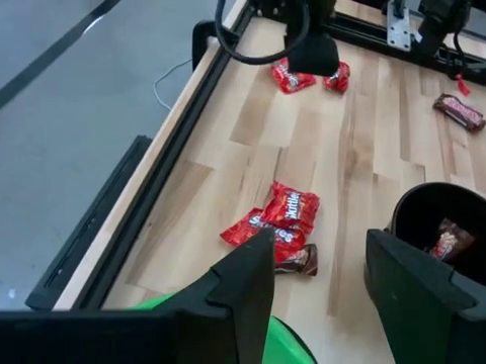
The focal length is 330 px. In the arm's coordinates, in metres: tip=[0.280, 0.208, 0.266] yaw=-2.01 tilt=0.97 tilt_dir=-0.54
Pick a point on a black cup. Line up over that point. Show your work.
Black cup: at (462, 243)
Where the gripper would land: (276, 330)
Offset right in the image ~ 0.221 m
Offset up in the image ~ 0.117 m
Image right, in the arm's axes = (cos(yaw), sin(yaw)) = (cos(-2.01), sin(-2.01)) = (-0.425, -0.905)
Image up, in the arm's axes = (-sin(yaw), cos(yaw)) = (0.905, -0.425)
Move = offset right * image right + offset up * image up = 0.221 * (-0.425, -0.905) + 0.117 * (0.905, -0.425) = (0.012, -0.250) m
Goal = tip + move = (0.280, 0.208) + (0.012, -0.250) = (0.292, -0.042) m
Distance to move = sqrt(0.012**2 + (-0.250)**2) = 0.250 m
Already lined up (within 0.02 m)? 0.250 >= 0.02, so no
